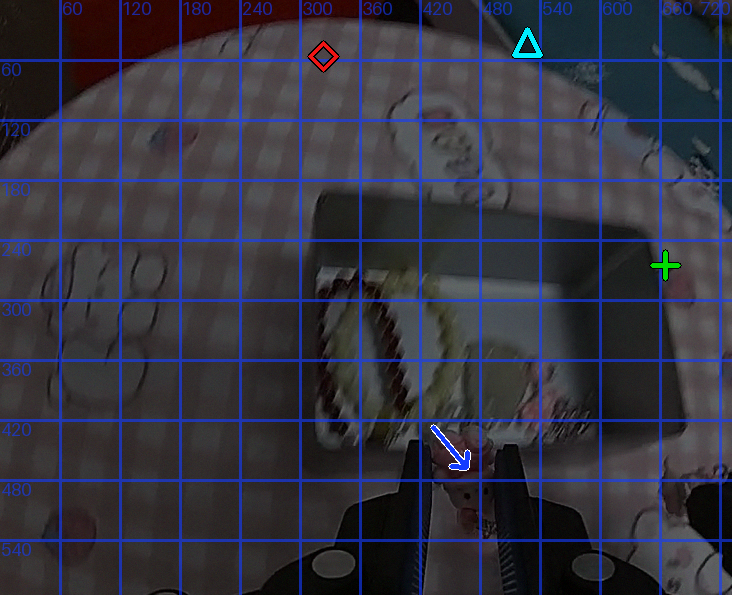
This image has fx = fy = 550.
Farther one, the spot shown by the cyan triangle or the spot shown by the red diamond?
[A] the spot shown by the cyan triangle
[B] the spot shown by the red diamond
[A] the spot shown by the cyan triangle

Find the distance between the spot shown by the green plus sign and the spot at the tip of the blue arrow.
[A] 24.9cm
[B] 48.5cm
[A] 24.9cm

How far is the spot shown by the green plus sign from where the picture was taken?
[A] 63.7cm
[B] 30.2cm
[B] 30.2cm

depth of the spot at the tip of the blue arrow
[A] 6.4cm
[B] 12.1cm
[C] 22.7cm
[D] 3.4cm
[B] 12.1cm

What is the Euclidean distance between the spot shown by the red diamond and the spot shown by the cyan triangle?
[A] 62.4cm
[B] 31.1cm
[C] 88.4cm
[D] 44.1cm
[A] 62.4cm

